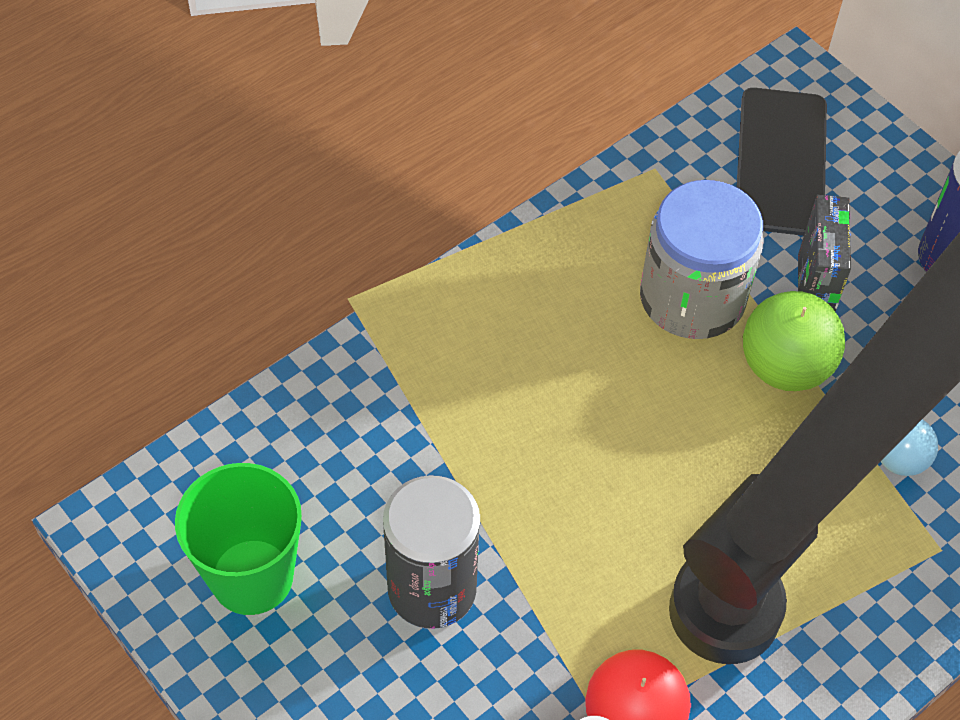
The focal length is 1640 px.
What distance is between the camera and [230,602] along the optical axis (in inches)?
46.39

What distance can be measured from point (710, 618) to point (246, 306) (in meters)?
1.193

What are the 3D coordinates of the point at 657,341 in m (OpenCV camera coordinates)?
(0.145, -0.015, 1.338)

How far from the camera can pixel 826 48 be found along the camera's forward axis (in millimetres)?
2504

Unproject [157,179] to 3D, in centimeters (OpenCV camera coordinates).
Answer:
(-46.2, -25.9, 234.4)

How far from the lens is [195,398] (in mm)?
2152

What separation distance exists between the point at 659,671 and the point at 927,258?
46.1 cm

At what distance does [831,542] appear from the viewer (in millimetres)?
1244

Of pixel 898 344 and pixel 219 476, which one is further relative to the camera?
pixel 219 476

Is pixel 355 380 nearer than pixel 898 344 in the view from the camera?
No

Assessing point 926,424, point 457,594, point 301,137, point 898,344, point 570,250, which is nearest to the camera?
point 898,344

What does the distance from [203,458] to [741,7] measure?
1.550m

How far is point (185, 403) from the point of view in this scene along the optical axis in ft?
7.046

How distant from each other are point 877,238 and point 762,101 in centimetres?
16.9

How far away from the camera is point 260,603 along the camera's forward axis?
1182mm

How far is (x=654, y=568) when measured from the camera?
1.230 m

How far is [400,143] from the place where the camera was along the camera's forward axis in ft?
7.835
